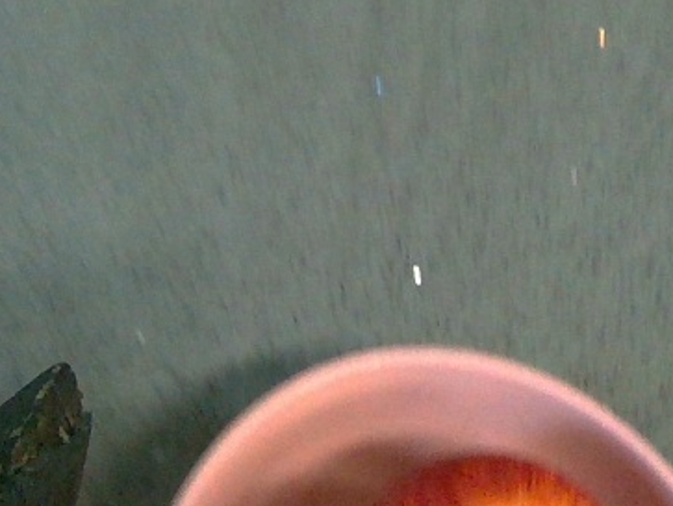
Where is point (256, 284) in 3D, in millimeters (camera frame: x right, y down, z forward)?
(-29, 11, 269)

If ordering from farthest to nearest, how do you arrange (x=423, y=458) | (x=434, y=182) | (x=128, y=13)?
(x=128, y=13)
(x=434, y=182)
(x=423, y=458)

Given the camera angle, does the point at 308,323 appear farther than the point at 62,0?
No

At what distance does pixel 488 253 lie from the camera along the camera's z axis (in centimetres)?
28.6

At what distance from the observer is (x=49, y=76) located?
32.7cm

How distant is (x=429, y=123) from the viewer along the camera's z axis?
1.072 feet

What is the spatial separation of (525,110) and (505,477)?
0.684 ft

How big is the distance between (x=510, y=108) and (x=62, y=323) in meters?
0.21

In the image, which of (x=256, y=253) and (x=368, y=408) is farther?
(x=256, y=253)

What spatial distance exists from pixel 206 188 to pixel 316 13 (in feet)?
0.41

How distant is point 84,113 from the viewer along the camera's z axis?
1.035 feet

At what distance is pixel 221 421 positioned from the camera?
0.24 m

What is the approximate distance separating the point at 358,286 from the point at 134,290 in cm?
8.1

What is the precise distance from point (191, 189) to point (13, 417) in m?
0.22

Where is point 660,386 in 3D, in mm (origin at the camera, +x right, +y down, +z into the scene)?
(110, 45, 256)

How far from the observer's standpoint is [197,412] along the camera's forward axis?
0.24m

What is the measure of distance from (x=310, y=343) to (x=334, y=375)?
0.229 feet

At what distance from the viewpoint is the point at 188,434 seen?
232 mm

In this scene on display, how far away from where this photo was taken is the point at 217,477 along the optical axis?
0.17 meters

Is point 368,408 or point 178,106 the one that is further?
point 178,106

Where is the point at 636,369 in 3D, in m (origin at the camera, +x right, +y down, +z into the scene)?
(0.103, 0.040, 0.259)

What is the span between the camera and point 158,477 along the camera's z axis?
222 mm

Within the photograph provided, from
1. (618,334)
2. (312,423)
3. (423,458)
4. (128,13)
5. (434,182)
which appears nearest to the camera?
(312,423)
